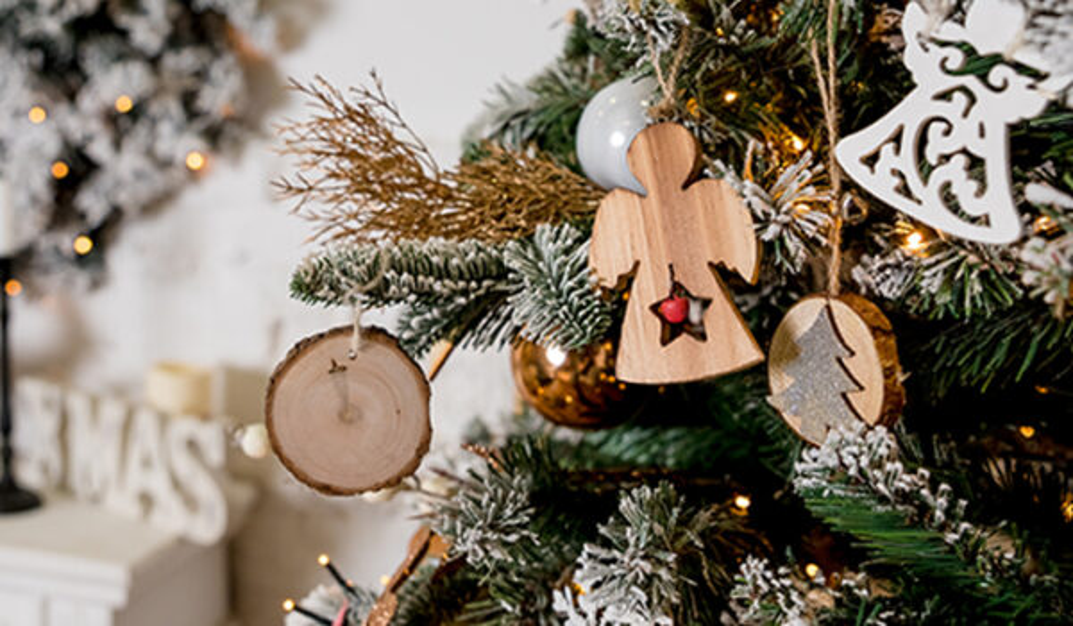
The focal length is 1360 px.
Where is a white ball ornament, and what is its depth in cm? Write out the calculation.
Location: (614, 131)
Endpoints: (599, 185), (630, 79)
Apparent size = √((630 - 599)² + (185 - 79)²) = 110 px
True size ≈ 4.5 cm
Distance = focal length × true size / apparent size = 1360 × 4.5 / 110 = 55.6 cm
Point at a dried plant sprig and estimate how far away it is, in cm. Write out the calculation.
Location: (408, 177)
Endpoints: (283, 149), (591, 213)
Apparent size = √((591 - 283)² + (213 - 149)²) = 315 px
True size ≈ 12.9 cm
Distance = focal length × true size / apparent size = 1360 × 12.9 / 315 = 55.7 cm
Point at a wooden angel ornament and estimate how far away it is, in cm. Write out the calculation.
Location: (676, 265)
Endpoints: (660, 124), (689, 380)
Apparent size = √((689 - 660)² + (380 - 124)²) = 258 px
True size ≈ 9.2 cm
Distance = focal length × true size / apparent size = 1360 × 9.2 / 258 = 48.5 cm
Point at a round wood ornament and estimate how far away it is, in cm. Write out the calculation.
Location: (349, 412)
Endpoints: (288, 353), (410, 473)
Apparent size = √((410 - 288)² + (473 - 353)²) = 171 px
True size ≈ 6.5 cm
Distance = focal length × true size / apparent size = 1360 × 6.5 / 171 = 51.7 cm
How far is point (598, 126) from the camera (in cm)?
55.7
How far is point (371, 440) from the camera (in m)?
0.515
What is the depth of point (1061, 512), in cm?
52.8
